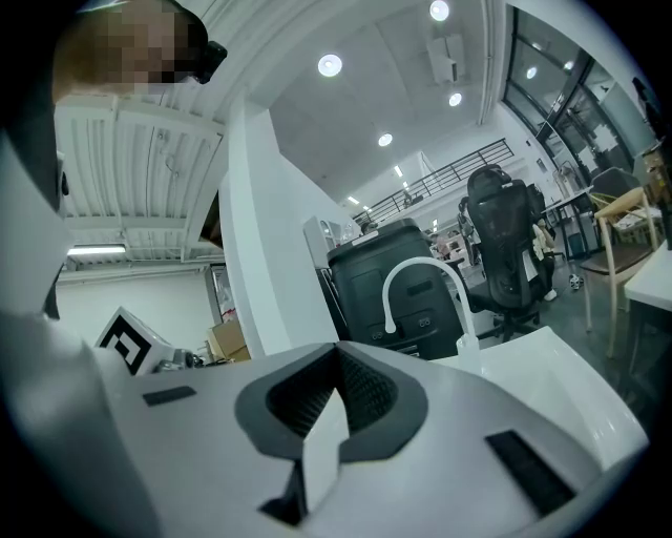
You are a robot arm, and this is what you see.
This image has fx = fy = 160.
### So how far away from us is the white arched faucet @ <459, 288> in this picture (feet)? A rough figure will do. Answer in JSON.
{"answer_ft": 1}

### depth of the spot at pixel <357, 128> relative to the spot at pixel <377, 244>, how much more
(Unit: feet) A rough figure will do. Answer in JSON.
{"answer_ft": 10}

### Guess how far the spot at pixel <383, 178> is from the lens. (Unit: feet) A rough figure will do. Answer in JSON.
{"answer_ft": 18}

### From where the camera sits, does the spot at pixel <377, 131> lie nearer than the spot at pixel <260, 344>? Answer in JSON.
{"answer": false}

